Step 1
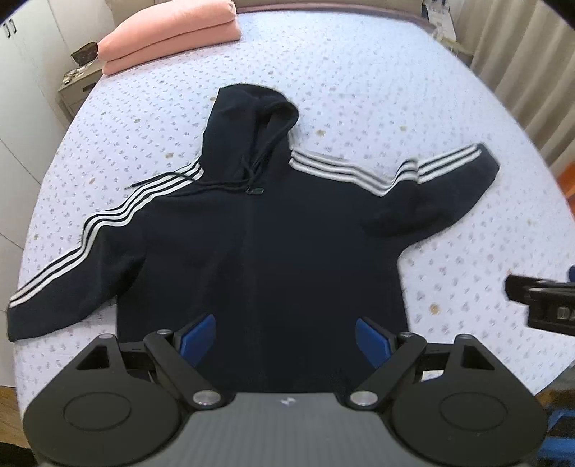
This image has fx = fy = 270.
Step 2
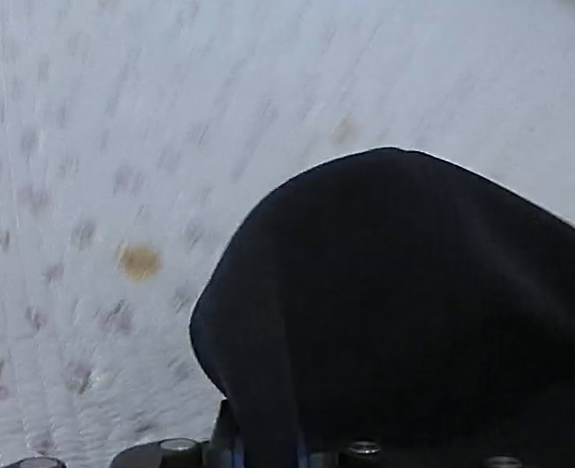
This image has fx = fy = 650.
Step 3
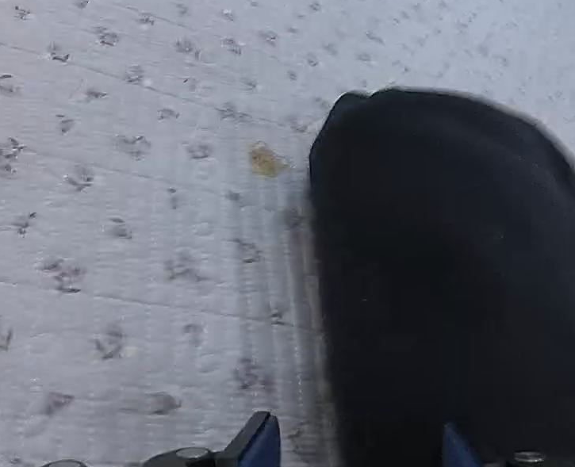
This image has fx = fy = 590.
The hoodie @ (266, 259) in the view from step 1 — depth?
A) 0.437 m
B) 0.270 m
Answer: A
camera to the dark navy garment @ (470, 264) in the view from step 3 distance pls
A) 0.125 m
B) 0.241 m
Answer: B
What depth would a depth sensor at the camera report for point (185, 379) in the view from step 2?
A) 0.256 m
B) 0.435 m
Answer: A
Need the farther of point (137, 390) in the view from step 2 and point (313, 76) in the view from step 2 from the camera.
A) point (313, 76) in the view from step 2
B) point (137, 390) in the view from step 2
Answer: A
